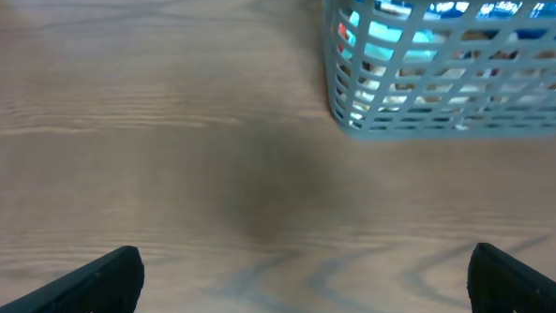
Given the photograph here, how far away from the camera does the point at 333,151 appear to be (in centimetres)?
42.3

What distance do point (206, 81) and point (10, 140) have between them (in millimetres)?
292

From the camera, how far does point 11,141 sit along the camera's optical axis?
1.455 ft

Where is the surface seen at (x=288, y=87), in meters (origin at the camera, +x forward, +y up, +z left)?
(0.474, 0.107, -0.016)

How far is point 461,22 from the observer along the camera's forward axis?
0.699 ft

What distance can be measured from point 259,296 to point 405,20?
30.9 centimetres

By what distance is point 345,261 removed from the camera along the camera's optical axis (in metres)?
0.358

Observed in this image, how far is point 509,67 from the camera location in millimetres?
260

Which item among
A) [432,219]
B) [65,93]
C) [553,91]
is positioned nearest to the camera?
[553,91]

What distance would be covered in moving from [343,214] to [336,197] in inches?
0.93

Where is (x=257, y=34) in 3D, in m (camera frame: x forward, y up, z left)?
(0.527, 0.211, 0.035)

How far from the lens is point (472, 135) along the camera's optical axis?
0.419 metres

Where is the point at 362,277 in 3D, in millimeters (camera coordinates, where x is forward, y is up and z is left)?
(349, -141, -98)

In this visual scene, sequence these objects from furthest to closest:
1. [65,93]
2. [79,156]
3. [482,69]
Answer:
[65,93] → [79,156] → [482,69]

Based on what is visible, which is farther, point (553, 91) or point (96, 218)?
point (96, 218)

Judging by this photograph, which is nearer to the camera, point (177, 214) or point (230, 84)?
point (177, 214)

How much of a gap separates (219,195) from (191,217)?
0.044 meters

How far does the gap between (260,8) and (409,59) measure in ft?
1.250

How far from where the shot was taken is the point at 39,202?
0.402m

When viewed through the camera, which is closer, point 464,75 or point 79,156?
point 464,75

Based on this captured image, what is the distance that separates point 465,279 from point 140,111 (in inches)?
19.23

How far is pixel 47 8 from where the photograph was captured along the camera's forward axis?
569mm

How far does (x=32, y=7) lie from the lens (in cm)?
57.1
